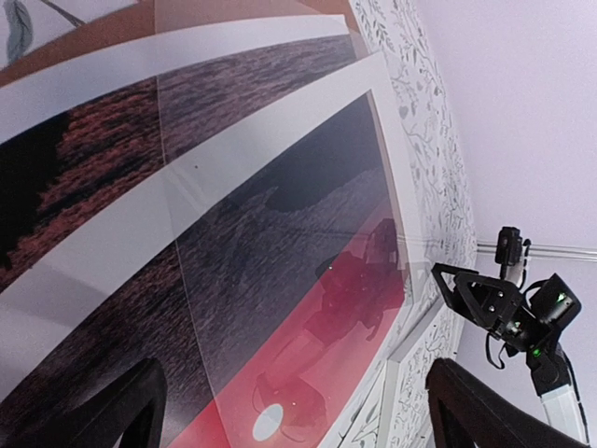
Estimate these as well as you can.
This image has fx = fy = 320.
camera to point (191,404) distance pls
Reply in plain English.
122 millimeters, roughly.
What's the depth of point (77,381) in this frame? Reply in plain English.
I'd say 84 millimeters.
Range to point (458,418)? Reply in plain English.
Around 72 millimeters.
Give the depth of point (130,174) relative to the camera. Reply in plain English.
101 millimeters.
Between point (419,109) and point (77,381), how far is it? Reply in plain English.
Straight line: 396 millimeters.
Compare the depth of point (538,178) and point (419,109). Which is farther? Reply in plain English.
The more distant is point (538,178).
